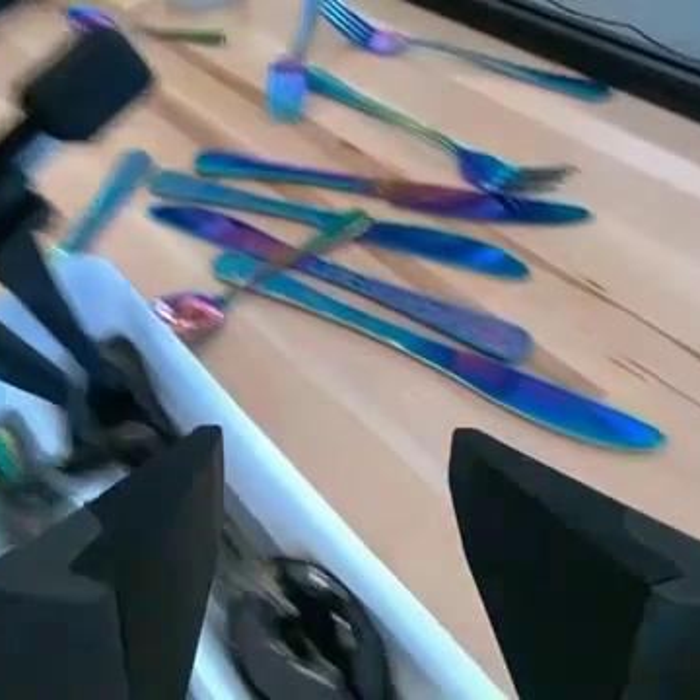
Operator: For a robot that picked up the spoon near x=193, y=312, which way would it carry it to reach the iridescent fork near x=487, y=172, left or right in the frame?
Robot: right
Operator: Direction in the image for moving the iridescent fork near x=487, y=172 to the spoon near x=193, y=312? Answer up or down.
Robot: down
